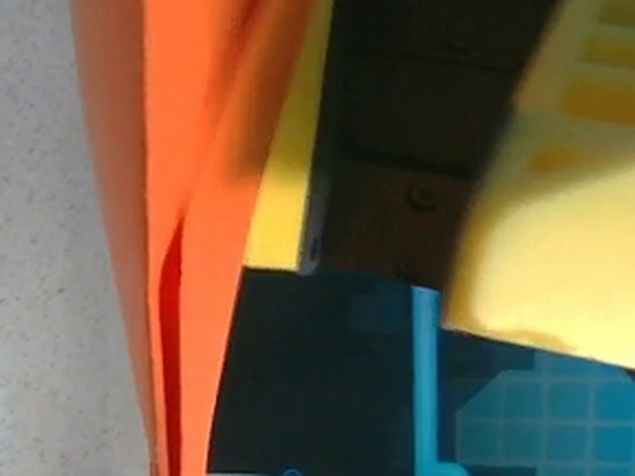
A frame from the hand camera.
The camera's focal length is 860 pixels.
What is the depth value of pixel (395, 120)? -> 17.1 cm
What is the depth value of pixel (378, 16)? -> 16.5 cm
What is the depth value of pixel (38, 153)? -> 47.3 cm
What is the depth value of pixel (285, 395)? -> 75.6 cm
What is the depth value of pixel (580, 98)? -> 11.3 cm
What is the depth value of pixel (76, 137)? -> 52.7 cm
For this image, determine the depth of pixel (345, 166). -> 17.6 cm
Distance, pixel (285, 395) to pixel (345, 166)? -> 60.1 cm
